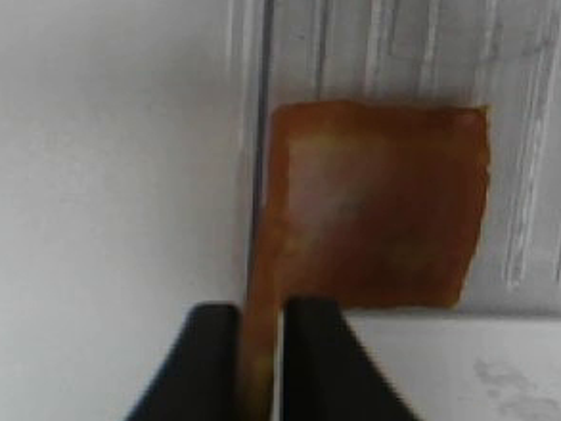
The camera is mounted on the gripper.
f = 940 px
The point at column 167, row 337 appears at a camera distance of 7.8 inches.
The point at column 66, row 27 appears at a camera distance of 6.8 inches.
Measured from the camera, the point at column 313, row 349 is 4.1 inches away.
